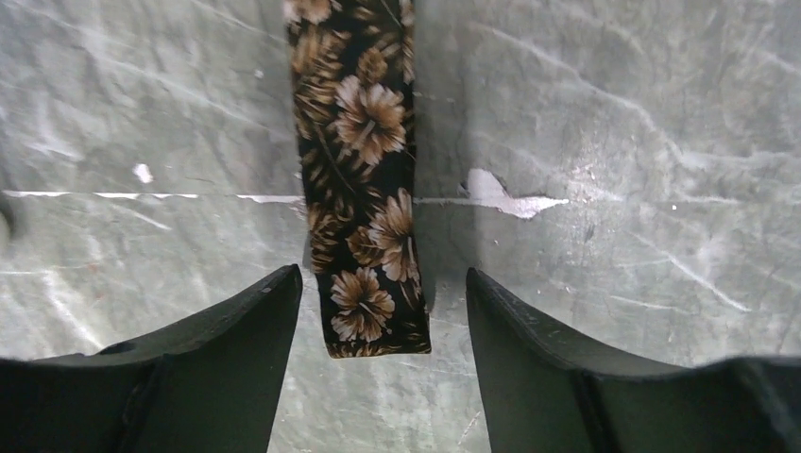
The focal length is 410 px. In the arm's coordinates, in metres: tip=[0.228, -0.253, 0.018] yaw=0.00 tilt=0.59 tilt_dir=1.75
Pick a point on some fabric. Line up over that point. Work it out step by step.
Fabric: at (351, 42)
Where the gripper would land: (382, 276)
Error right in the picture ≈ -0.006 m
Error up in the picture ≈ 0.076 m
Picture right, in the arm's axes = (cos(yaw), sin(yaw)) = (cos(0.00), sin(0.00)) = (1.000, 0.000)
Picture up, in the arm's axes = (-sin(yaw), cos(yaw)) = (0.000, 1.000)
Move = error right * picture right + error up * picture up = -0.006 * (1.000, 0.000) + 0.076 * (0.000, 1.000) = (-0.006, 0.076) m
Goal = tip + move = (0.228, -0.253) + (-0.006, 0.076) = (0.222, -0.177) m
Length of the move = sqrt((-0.006)^2 + 0.076^2) = 0.076 m
Lined up before the move (within 0.02 m)? 0.076 >= 0.02, so no
